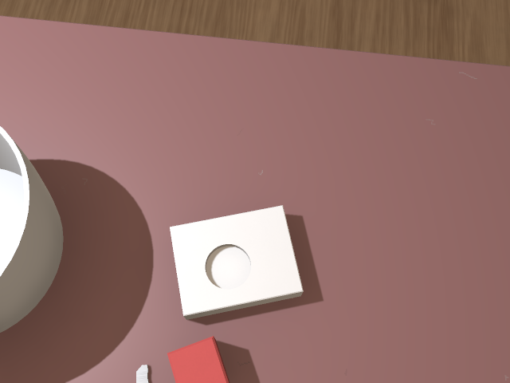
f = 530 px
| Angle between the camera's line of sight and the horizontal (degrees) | 69 |
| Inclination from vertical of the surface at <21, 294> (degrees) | 6 |
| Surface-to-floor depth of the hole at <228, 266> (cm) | 0.4 |
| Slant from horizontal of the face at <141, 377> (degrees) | 0 |
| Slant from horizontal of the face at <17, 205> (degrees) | 0 |
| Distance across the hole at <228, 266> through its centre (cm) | 2.5 |
